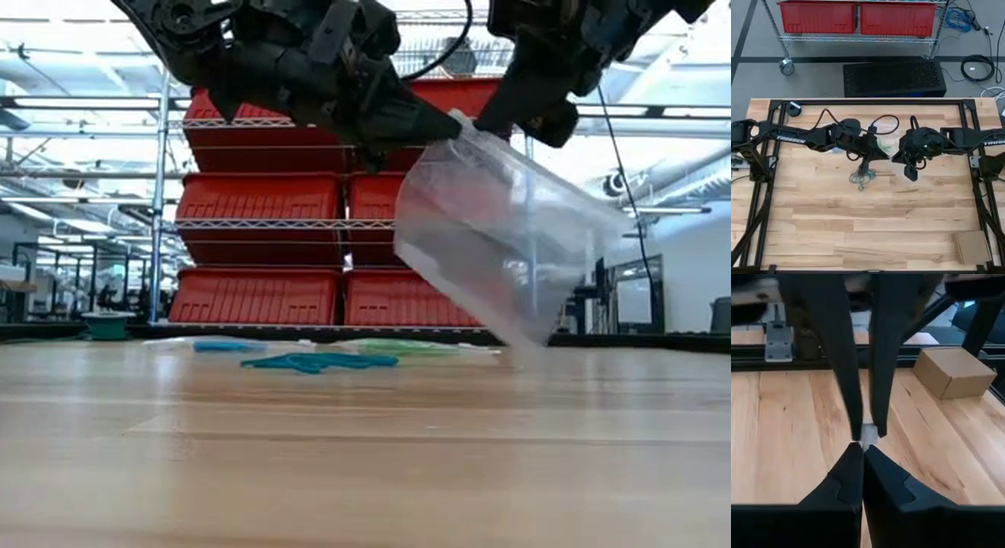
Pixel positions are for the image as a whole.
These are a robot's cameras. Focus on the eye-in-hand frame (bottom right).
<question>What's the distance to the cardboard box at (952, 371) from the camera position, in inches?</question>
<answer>17.6 inches</answer>
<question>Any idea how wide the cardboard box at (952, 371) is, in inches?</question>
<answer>5.6 inches</answer>
